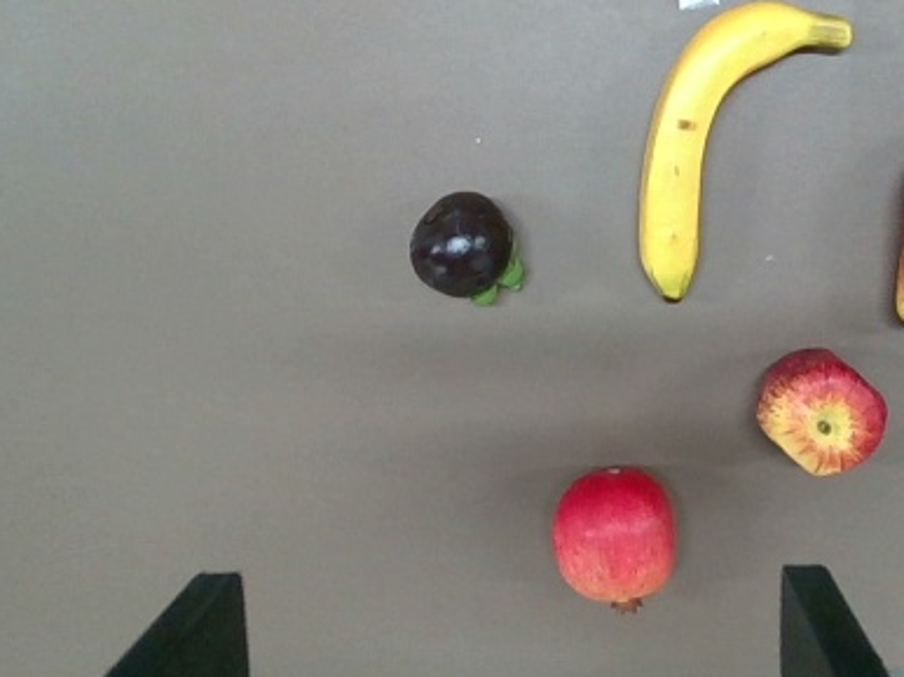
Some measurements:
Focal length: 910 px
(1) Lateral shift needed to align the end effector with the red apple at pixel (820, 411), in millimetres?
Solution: Right 146 millimetres.
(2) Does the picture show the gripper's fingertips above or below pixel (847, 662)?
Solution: Above.
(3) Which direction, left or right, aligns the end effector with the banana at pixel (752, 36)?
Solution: Right.
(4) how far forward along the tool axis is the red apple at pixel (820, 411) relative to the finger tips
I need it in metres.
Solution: 0.338 metres.
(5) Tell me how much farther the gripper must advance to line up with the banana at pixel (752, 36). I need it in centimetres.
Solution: 35.2 centimetres.
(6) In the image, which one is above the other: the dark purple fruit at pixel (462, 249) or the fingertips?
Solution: The dark purple fruit at pixel (462, 249).
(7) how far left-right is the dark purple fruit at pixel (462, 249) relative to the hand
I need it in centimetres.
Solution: Left 5.5 centimetres.
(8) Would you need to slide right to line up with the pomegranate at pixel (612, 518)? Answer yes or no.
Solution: Yes.
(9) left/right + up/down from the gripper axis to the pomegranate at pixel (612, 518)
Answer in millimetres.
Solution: Right 30 millimetres, then down 125 millimetres.
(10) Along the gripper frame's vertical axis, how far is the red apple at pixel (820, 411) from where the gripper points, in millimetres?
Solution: Down 59 millimetres.
